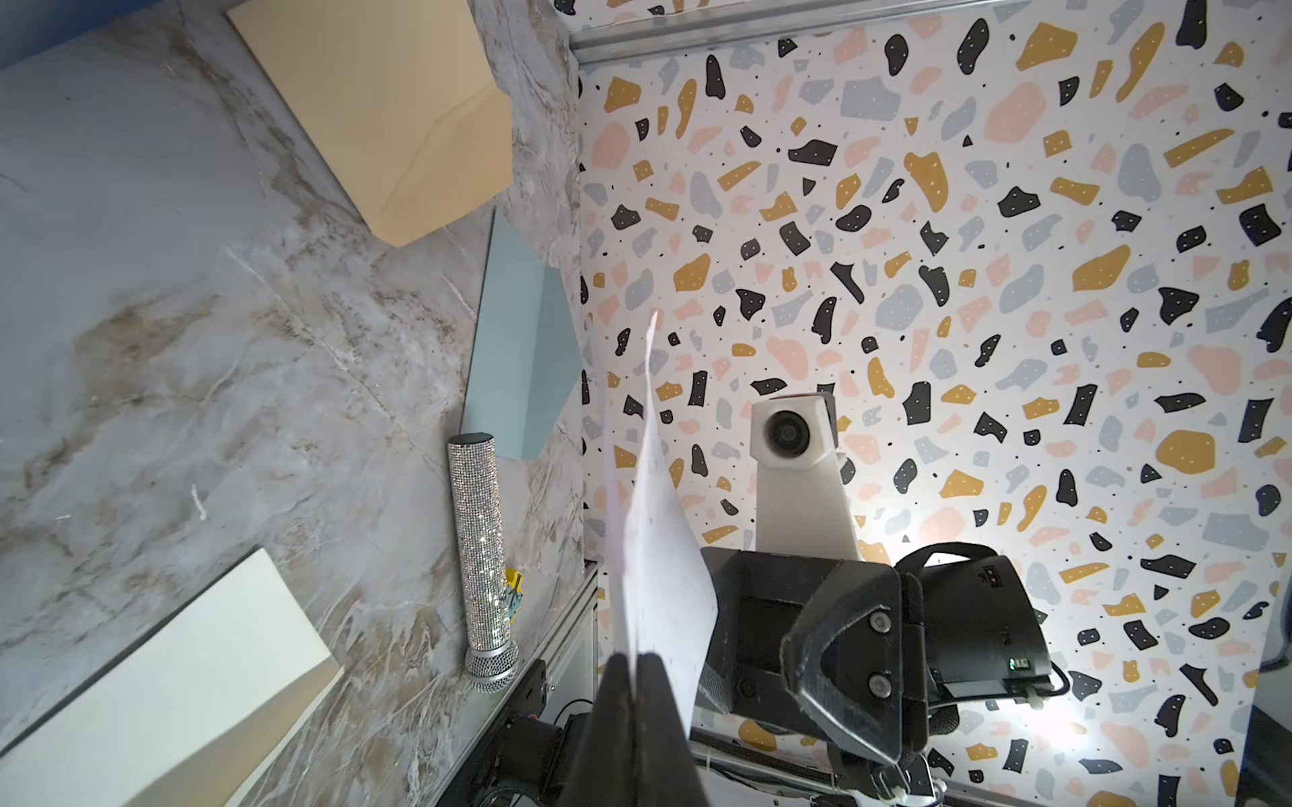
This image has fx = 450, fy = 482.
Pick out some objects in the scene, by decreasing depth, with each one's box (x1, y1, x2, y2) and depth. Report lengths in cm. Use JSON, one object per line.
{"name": "beige box", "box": [228, 0, 512, 247], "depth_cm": 31.4}
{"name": "white camera", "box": [750, 392, 859, 560], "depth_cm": 21.7}

